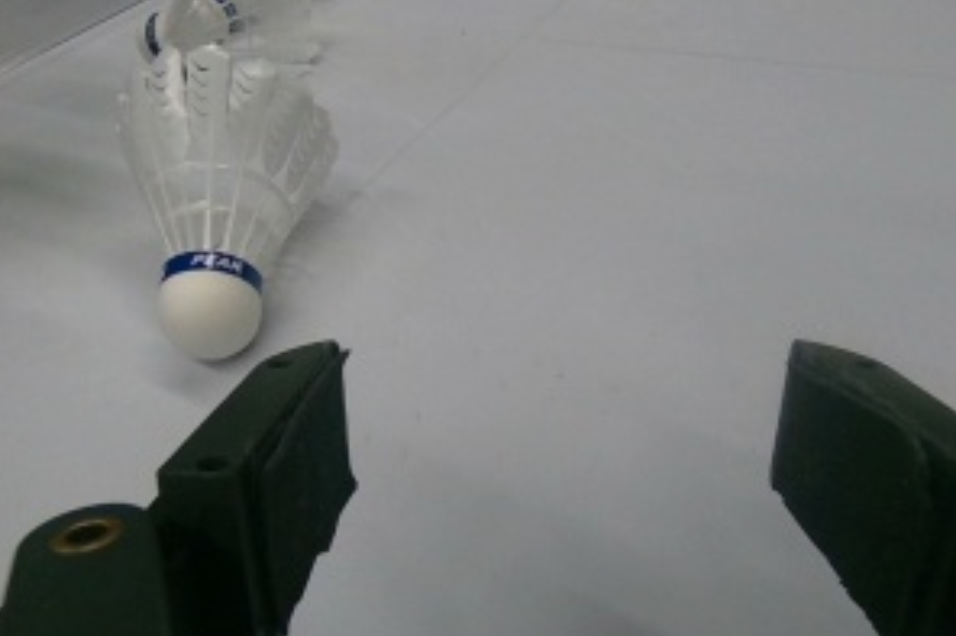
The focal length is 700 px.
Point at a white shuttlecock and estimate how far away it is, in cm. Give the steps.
Location: (224, 127)
Endpoints: (207, 47), (261, 290)
Apparent size = √((261 − 207)² + (290 − 47)²) = 249 px
Physical size ≈ 6.8 cm
Depth = focal length × physical size / apparent size = 700 × 6.8 / 249 = 19.1 cm
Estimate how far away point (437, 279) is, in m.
0.20
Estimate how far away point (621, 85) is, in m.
0.27
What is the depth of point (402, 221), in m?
0.22
